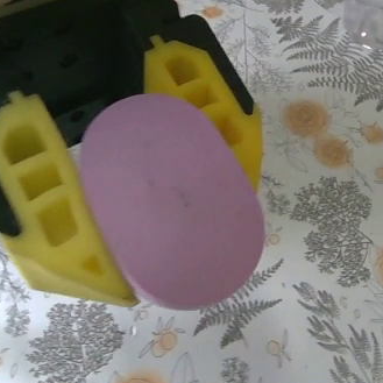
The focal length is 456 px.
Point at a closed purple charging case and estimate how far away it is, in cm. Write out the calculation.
Position in the image: (171, 201)
Edge pixels: (116, 102), (225, 298)
Span in the image = sqrt((225 - 116)^2 + (298 - 102)^2) = 224 px
Physical span: about 5.9 cm
Distance = focal length * physical span / span in the image = 456 * 5.9 / 224 = 12.0 cm
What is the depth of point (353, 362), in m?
0.273
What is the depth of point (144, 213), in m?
0.113
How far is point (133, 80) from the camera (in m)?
0.163
